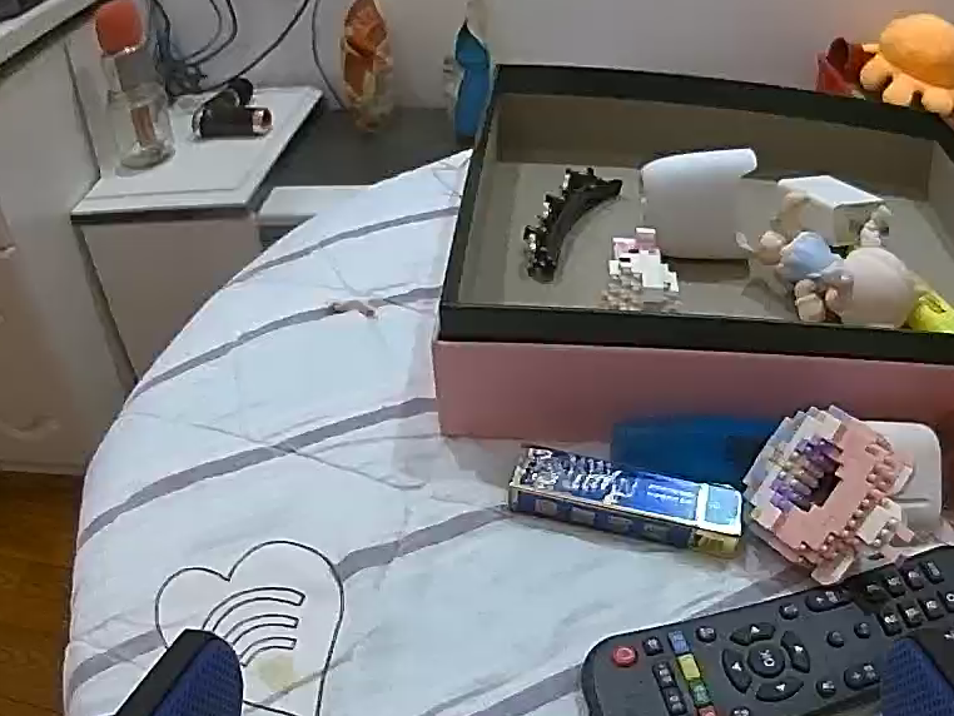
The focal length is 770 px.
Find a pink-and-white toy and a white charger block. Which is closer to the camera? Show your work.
Pink-and-white toy: at (840, 496), depth ≈ 23.5 cm
White charger block: at (687, 190), depth ≈ 34.5 cm
Comparison: 23.5 < 34.5
Closer: pink-and-white toy
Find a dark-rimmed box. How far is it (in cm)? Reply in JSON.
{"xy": [535, 361], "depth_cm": 26.6}
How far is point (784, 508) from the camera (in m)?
0.25
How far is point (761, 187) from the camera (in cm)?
43.5
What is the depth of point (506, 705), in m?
0.21
